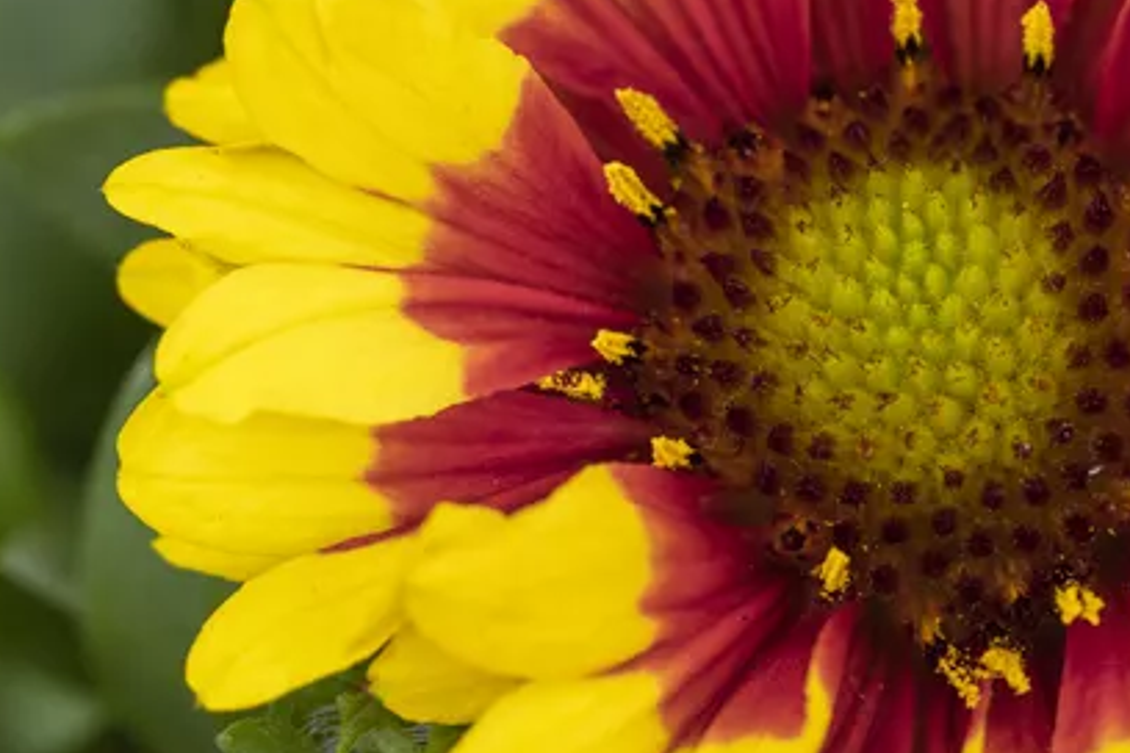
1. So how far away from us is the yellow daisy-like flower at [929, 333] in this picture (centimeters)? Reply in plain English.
The yellow daisy-like flower at [929, 333] has a depth from the camera of 17 cm.
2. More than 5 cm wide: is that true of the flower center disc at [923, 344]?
nope
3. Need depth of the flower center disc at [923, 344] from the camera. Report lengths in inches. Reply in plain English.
From the lens, the flower center disc at [923, 344] is about 7 in away.
